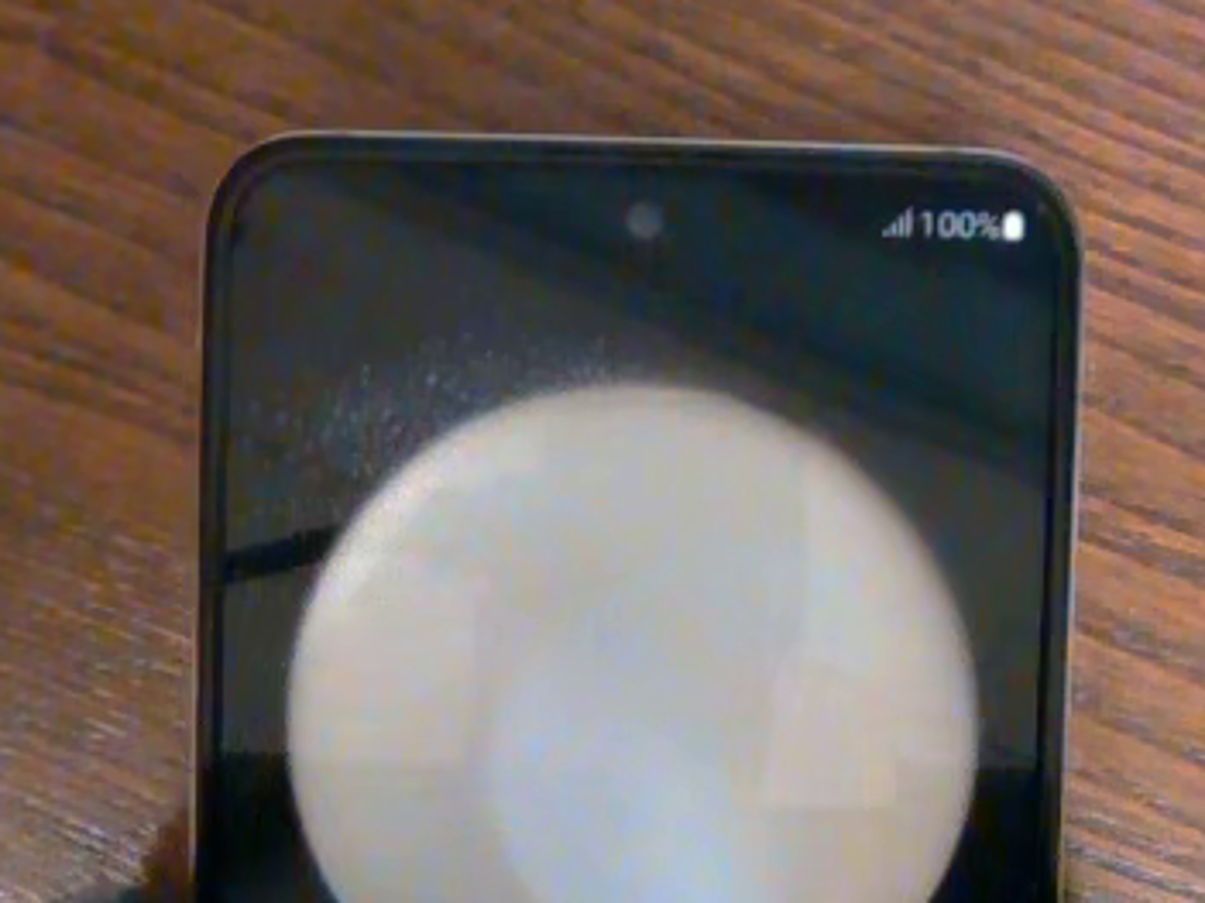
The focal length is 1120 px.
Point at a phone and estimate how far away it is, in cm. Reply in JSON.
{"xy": [726, 331], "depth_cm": 8.6}
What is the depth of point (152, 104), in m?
0.098
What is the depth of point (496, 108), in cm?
9.8
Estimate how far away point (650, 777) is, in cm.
8.5
